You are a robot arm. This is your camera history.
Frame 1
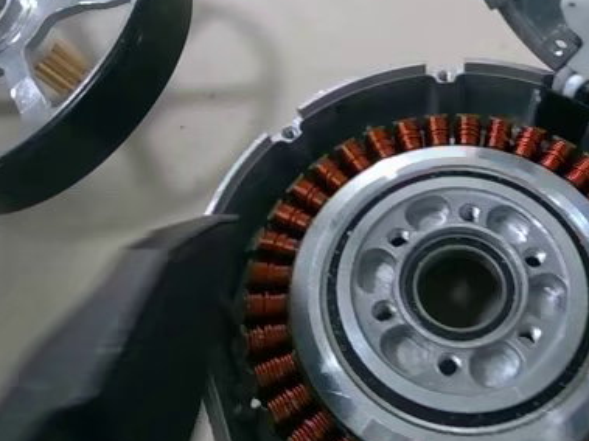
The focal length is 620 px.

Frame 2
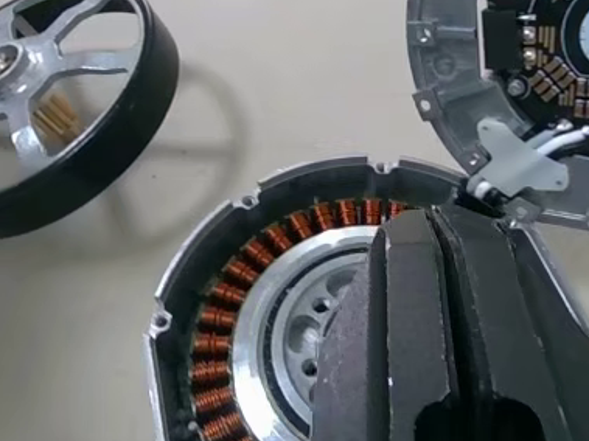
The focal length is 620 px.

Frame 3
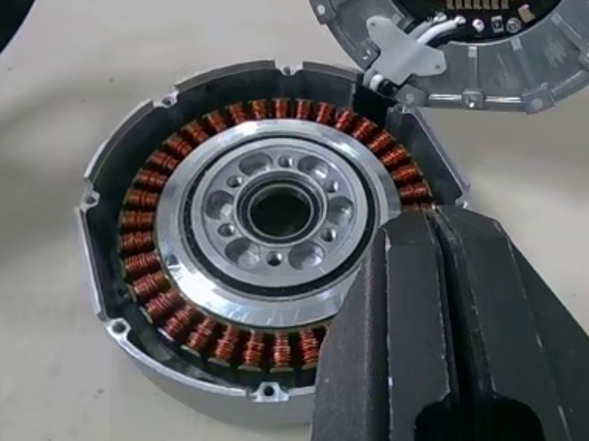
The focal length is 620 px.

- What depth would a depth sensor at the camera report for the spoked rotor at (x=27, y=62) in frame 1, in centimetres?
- Along the camera's viewing axis, the spoked rotor at (x=27, y=62) in frame 1 is 13.5 cm out.
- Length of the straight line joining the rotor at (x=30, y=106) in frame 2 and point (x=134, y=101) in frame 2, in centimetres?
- Taking depth into account, the rotor at (x=30, y=106) in frame 2 and point (x=134, y=101) in frame 2 are 2.8 cm apart.
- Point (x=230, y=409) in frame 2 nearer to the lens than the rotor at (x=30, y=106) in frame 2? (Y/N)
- Y
